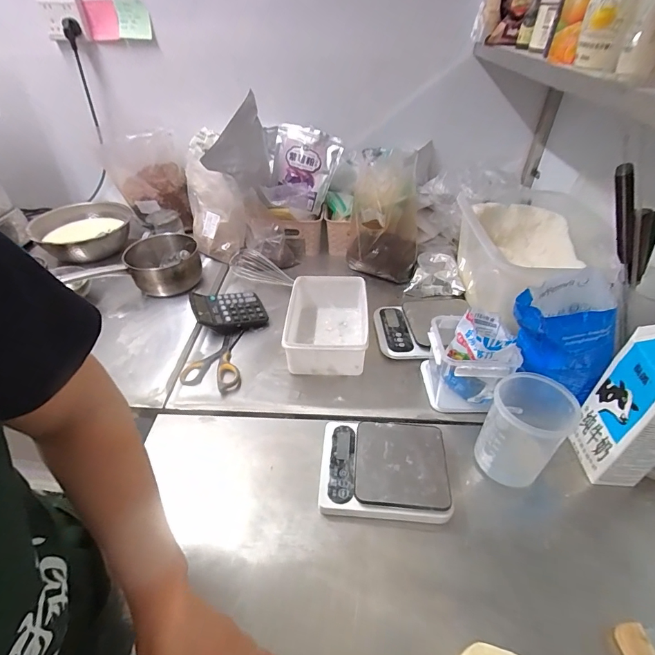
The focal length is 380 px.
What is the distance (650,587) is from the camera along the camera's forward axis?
44.1 centimetres

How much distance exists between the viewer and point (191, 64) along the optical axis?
0.937 meters

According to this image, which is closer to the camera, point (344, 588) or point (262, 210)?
point (344, 588)

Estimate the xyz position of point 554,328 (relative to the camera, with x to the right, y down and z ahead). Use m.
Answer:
(0.304, 0.001, 0.513)

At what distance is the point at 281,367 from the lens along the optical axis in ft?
2.314

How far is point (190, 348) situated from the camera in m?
0.744

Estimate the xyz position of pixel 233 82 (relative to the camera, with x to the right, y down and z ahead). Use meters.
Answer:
(-0.236, -0.614, 0.962)

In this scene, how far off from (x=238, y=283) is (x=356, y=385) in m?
0.411

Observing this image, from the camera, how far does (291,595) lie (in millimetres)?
447

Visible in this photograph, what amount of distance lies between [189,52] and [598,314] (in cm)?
102.8

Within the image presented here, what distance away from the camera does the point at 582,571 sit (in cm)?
46.3

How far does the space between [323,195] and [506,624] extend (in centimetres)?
87.3

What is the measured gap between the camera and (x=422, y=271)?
86.7 centimetres

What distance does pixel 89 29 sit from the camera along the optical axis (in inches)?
35.04

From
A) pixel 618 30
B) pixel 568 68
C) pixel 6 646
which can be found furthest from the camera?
pixel 568 68

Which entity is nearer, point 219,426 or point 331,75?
point 219,426

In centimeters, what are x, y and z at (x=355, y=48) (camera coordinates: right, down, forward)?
(5.9, -59.3, 81.6)

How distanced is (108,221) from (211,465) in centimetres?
83.9

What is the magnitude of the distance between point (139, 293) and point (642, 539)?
3.146ft

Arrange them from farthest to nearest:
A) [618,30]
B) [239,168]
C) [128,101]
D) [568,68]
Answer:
[128,101], [239,168], [568,68], [618,30]

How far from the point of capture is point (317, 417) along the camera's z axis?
62.1cm

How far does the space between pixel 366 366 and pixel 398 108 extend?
66.4 cm

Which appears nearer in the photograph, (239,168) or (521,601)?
(521,601)
